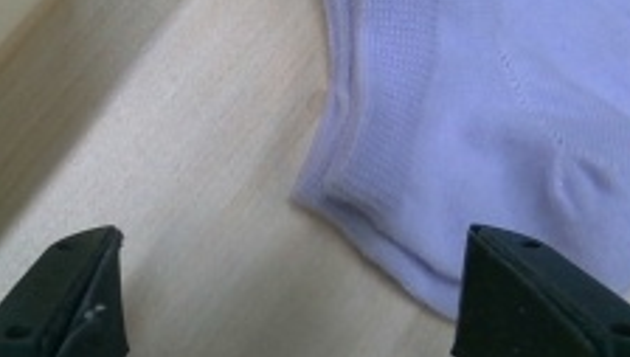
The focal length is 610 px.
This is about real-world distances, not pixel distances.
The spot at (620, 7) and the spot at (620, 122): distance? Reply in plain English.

Approximately 3.8 cm.

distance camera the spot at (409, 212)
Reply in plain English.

Around 12.8 cm.

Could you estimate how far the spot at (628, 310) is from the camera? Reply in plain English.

Around 7.6 cm.

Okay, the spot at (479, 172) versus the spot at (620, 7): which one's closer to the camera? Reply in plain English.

The spot at (479, 172) is closer.

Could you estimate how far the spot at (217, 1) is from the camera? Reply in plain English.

Around 14.0 cm.

